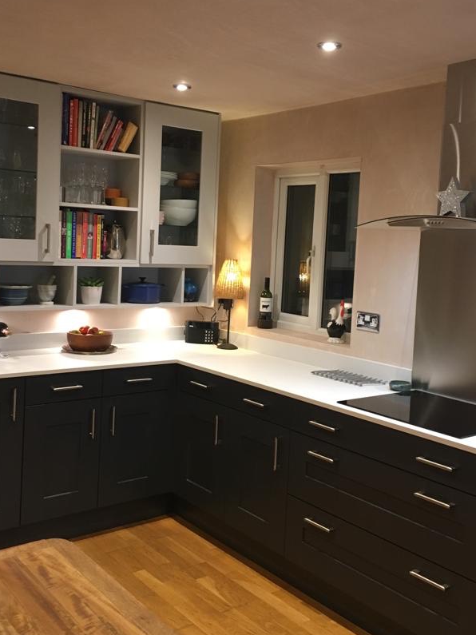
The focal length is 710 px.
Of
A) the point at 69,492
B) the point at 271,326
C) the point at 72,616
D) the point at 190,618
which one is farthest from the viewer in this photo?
the point at 271,326

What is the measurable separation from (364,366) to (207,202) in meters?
1.45

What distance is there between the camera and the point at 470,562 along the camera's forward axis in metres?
2.51

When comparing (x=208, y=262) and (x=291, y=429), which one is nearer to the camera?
(x=291, y=429)

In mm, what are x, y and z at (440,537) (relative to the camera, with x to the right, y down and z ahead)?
(736, 800, 2608)

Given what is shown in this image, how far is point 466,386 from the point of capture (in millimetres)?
3171

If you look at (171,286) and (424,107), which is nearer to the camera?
(424,107)

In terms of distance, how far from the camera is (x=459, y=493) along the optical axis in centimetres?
253

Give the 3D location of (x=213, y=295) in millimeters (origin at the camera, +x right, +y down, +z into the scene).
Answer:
(-159, -147, 4608)

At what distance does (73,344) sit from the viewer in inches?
156

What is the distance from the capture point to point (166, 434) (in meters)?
3.96

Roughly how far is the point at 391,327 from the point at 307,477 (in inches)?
35.3

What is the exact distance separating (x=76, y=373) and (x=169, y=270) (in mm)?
1186

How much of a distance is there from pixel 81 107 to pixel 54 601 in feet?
9.85

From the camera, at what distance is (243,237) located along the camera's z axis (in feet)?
14.8

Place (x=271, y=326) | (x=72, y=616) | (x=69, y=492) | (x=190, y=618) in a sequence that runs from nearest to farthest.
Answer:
(x=72, y=616)
(x=190, y=618)
(x=69, y=492)
(x=271, y=326)

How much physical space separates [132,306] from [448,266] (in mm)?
1913

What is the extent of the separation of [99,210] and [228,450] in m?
1.62

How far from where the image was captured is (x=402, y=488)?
2728 mm

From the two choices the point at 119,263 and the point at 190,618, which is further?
the point at 119,263

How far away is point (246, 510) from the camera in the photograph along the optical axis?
138 inches

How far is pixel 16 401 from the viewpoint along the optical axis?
11.1 ft

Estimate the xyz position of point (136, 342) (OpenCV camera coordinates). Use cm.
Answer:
(-64, 15, 445)
